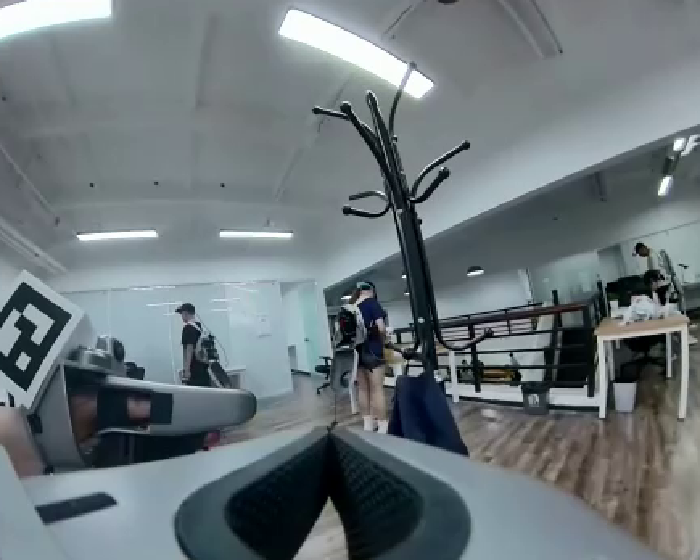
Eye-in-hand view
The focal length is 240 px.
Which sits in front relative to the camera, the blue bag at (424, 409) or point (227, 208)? The blue bag at (424, 409)
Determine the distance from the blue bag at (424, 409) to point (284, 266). 505 cm
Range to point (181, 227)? 390 cm
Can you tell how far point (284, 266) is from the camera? 513 cm
